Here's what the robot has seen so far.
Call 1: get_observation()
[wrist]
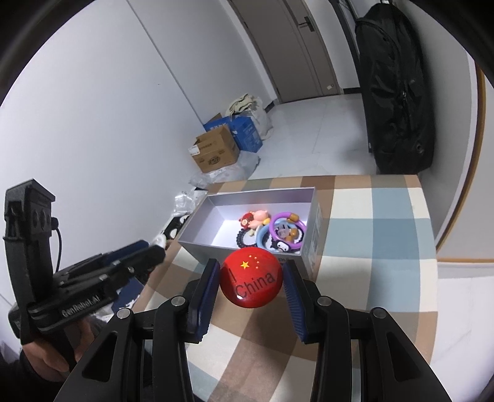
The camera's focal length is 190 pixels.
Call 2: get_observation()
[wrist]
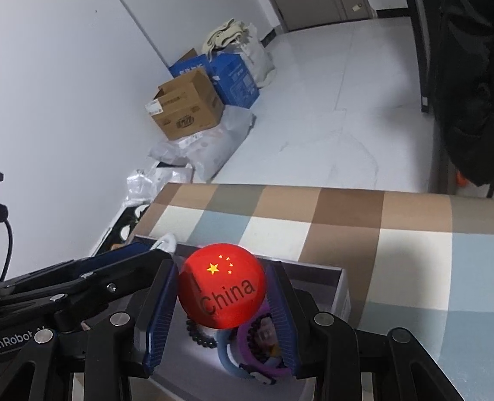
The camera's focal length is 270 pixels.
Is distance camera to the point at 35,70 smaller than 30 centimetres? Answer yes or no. No
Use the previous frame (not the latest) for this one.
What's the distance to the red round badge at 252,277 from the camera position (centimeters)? 12
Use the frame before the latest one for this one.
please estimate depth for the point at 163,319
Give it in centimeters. 6
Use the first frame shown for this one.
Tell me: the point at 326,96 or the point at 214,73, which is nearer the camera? point at 214,73
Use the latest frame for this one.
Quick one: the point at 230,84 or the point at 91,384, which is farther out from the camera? point at 230,84
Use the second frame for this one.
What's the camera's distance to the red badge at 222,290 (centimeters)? 11
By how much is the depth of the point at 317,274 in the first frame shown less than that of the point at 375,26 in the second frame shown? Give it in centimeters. 130
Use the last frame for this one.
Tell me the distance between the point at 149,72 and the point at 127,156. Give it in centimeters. 43
